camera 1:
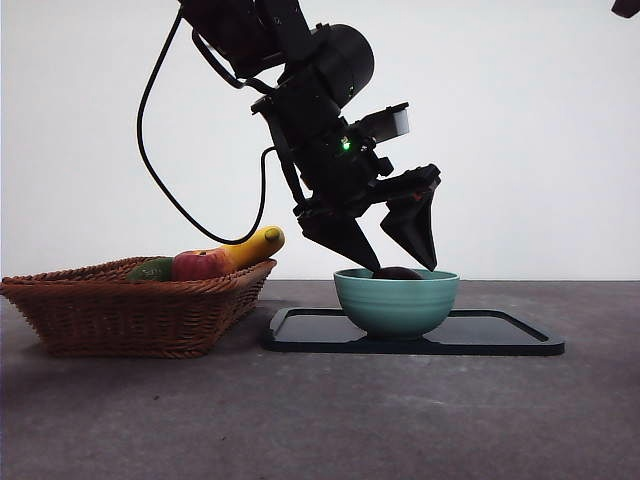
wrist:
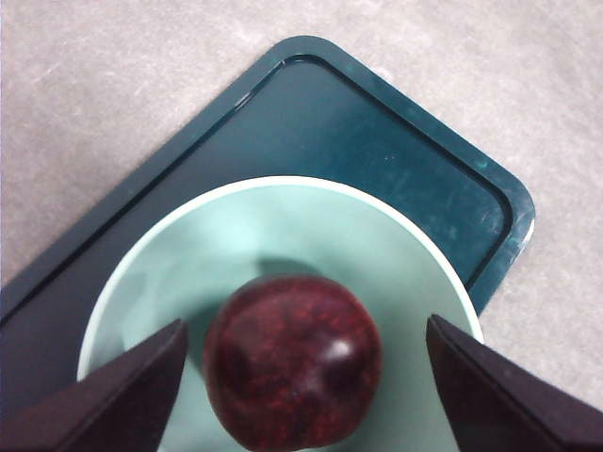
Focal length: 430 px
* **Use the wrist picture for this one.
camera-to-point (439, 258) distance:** 14 cm
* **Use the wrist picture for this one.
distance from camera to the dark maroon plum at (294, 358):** 13 cm
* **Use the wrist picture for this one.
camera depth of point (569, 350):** 20 cm
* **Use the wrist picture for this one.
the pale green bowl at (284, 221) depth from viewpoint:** 17 cm
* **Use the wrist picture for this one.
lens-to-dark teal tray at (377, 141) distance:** 22 cm
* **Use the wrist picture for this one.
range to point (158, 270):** 15 cm
